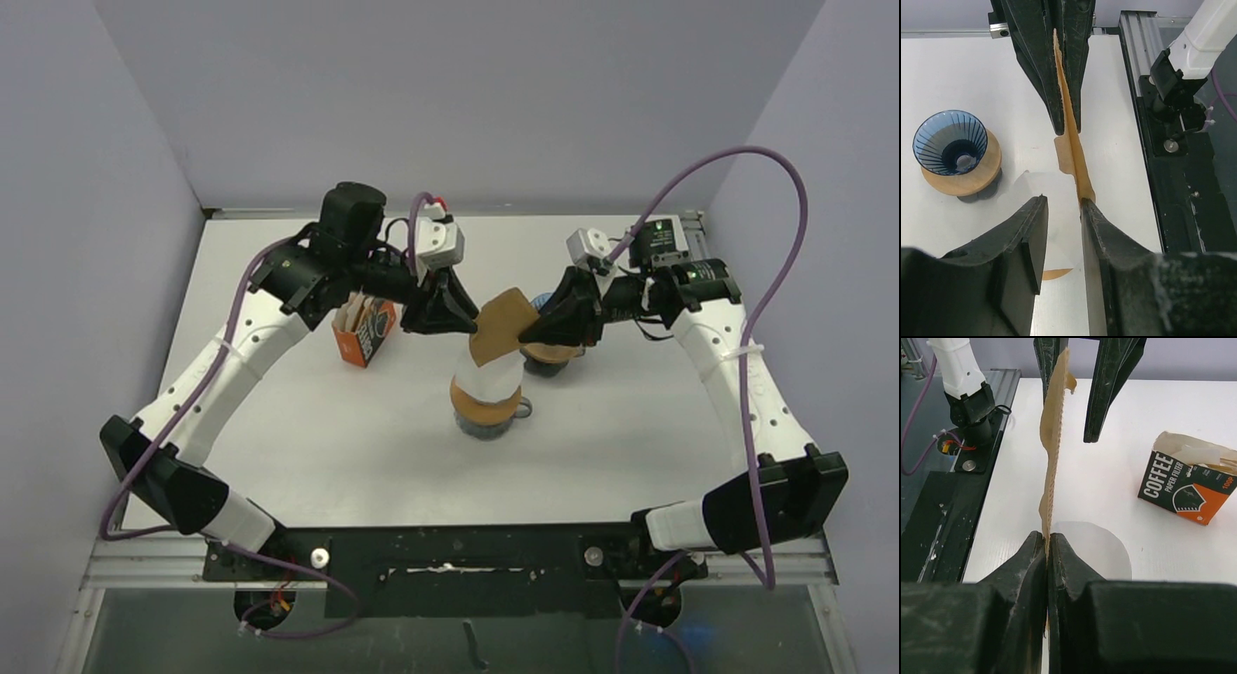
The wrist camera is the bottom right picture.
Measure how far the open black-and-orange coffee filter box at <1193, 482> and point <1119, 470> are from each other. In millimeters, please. 167 millimeters
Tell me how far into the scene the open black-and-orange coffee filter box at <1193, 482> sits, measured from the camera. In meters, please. 0.446 meters
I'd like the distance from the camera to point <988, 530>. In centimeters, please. 50.4 centimeters
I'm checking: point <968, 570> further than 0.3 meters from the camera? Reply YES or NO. YES
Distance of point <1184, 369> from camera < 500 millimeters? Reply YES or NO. NO
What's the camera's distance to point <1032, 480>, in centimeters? 56.7 centimeters
